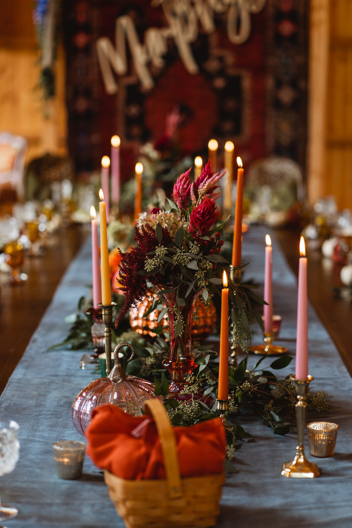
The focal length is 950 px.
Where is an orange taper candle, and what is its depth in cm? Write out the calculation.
Position in the image: (224, 343)
Opposite edges: (222, 399), (225, 271)
Apparent size = √((225 − 222)² + (399 − 271)²) = 128 px
True size ≈ 23.2 cm
Distance = focal length × true size / apparent size = 950 × 23.2 / 128 = 172.2 cm
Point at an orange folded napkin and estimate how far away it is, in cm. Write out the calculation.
Position in the image: (144, 448)
Opposite edges: (86, 438), (225, 453)
Apparent size = √((225 − 86)² + (453 − 438)²) = 140 px
True size ≈ 22.1 cm
Distance = focal length × true size / apparent size = 950 × 22.1 / 140 = 150.0 cm
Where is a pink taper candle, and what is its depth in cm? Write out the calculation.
Position in the image: (302, 318)
Opposite edges: (302, 236), (302, 379)
Apparent size = 379 − 236 = 143 px
True size ≈ 24.3 cm
Distance = focal length × true size / apparent size = 950 × 24.3 / 143 = 161.4 cm
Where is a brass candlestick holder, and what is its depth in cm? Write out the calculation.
Position in the image: (300, 457)
Opposite edges: (300, 477), (301, 380)
Apparent size = √((301 − 300)² + (477 − 380)²) = 97 px
True size ≈ 16.8 cm
Distance = focal length × true size / apparent size = 950 × 16.8 / 97 = 164.5 cm
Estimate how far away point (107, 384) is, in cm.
176.3
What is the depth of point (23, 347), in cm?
239.3
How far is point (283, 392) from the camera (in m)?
1.904
